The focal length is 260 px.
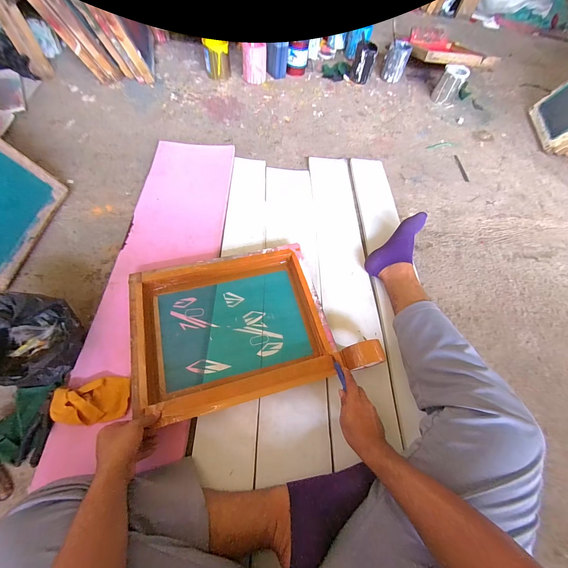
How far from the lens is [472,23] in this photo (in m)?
1.478

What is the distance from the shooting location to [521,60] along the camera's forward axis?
4.464ft

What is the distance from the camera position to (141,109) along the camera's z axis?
100.2cm

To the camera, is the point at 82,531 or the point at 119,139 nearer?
the point at 82,531

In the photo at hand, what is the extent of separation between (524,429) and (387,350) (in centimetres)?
28.7

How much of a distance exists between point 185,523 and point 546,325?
0.986 metres

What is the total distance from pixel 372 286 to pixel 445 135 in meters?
0.825

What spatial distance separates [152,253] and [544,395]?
109.2 centimetres

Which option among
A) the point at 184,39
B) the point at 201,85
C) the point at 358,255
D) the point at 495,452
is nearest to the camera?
the point at 495,452

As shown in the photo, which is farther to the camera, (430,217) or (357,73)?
(357,73)

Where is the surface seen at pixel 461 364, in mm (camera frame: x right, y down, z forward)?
(351, 159, 521)

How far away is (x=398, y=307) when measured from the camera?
686mm

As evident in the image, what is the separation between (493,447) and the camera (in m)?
0.419

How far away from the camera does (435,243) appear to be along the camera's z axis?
2.781ft

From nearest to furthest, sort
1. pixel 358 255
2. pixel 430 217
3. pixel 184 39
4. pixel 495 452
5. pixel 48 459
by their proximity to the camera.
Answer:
1. pixel 495 452
2. pixel 48 459
3. pixel 358 255
4. pixel 430 217
5. pixel 184 39

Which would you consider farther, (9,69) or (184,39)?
(184,39)

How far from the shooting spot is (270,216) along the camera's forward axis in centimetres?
83.7

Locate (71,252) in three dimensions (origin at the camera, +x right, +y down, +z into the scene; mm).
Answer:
(-596, -89, 737)

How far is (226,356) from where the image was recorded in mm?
645

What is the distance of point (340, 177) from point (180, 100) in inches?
27.88

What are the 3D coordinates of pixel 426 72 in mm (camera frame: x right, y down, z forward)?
(681, -1015, 1261)

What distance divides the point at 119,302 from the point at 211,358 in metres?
0.278

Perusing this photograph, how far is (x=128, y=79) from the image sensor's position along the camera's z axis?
1049 millimetres
